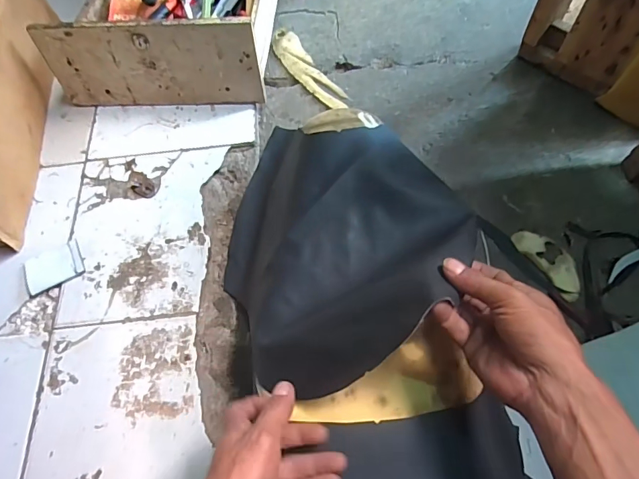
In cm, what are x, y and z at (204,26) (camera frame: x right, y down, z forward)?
(-18.0, -33.3, 67.8)

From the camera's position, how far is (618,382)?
1.769 feet

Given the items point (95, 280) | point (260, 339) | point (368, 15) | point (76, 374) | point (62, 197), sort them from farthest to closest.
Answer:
1. point (368, 15)
2. point (62, 197)
3. point (95, 280)
4. point (76, 374)
5. point (260, 339)

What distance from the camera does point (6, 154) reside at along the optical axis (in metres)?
0.649

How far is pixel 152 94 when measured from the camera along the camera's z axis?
77.0 centimetres

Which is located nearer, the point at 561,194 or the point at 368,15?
the point at 561,194

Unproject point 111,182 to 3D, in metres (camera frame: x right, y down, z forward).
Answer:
(-0.345, -0.094, 0.719)

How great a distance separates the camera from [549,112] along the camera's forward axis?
0.725 m

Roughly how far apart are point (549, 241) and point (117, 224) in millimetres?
645

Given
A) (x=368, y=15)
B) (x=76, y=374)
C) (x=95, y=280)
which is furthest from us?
(x=368, y=15)

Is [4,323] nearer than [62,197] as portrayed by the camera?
Yes

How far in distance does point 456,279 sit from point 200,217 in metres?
0.437

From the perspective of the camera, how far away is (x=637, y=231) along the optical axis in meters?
0.613

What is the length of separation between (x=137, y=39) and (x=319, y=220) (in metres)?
0.442

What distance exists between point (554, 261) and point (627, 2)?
14.64 inches

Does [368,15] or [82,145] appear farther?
[368,15]

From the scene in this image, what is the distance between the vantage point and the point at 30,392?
562mm

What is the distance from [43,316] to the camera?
61.6cm

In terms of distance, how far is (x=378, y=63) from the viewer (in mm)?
810

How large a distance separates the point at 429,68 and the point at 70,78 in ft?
2.078

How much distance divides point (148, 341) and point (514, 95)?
707mm

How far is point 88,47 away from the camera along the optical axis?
2.272 feet

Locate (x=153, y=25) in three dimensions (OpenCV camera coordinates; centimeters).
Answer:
(-25.7, -33.1, 67.2)
